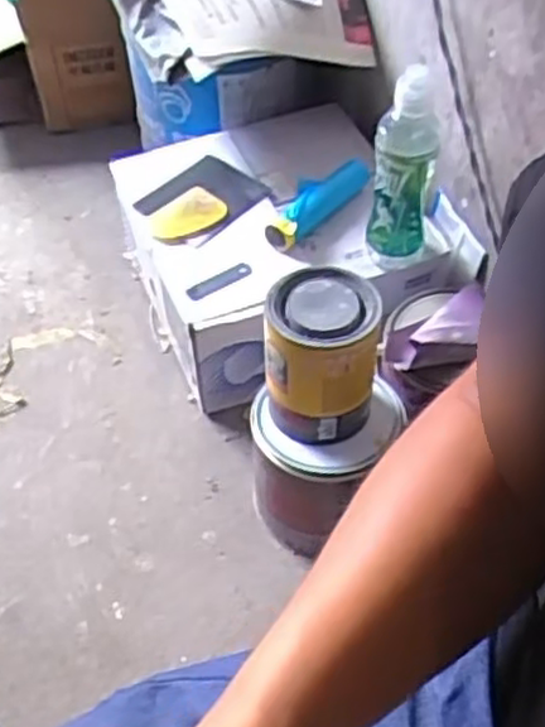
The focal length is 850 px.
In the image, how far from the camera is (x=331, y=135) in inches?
49.29

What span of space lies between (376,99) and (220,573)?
0.713 meters

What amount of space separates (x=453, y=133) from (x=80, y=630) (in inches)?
28.49

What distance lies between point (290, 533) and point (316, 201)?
406mm

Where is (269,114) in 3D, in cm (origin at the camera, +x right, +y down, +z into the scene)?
(-0.3, -34.1, 122.6)

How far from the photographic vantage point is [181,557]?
96.8cm

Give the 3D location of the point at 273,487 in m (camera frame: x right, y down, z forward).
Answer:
(0.001, 0.134, 0.912)

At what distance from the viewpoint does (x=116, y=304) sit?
124.3 cm

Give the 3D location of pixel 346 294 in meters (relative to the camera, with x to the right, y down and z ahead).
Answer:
(0.069, -0.063, 0.800)

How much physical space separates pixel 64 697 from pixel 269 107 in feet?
2.646

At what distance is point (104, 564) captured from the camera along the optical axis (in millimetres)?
962

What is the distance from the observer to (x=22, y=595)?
94.4 centimetres

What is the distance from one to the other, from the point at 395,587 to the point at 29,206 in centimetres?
119.6

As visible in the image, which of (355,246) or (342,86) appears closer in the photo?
(355,246)

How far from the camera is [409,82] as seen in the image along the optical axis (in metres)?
0.866

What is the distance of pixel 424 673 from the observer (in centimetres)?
35.3

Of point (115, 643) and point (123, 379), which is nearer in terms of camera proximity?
point (115, 643)

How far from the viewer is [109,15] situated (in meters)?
1.259

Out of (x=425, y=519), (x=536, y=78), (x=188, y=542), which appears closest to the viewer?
(x=425, y=519)

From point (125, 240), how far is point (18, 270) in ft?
0.535

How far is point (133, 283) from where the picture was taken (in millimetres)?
1270

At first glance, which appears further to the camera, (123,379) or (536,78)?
(123,379)

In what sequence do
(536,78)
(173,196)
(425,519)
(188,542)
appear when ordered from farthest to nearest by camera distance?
1. (173,196)
2. (188,542)
3. (536,78)
4. (425,519)
